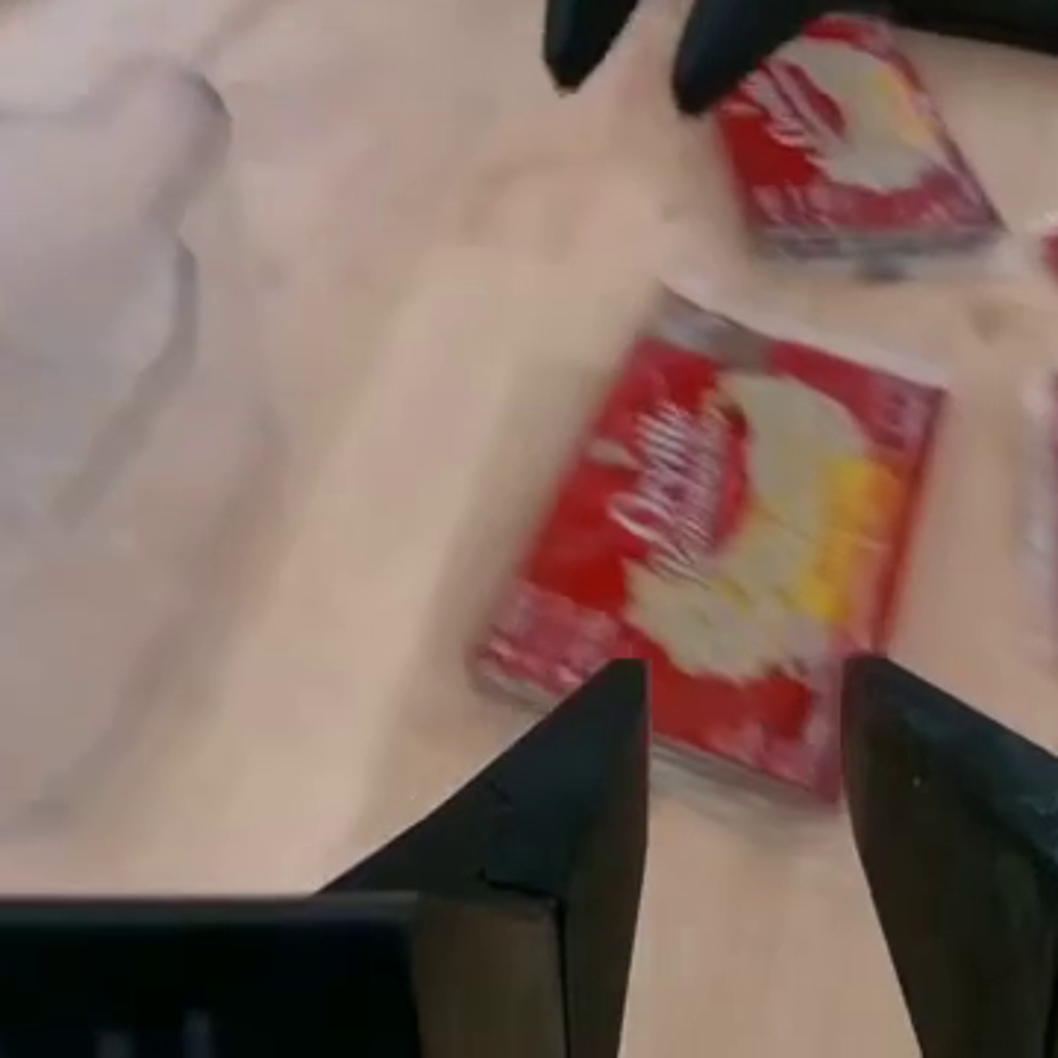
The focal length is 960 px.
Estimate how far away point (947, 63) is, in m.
0.47
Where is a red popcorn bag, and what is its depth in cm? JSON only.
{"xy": [715, 556], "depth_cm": 27.3}
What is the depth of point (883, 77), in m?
0.43
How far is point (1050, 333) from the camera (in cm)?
36.0
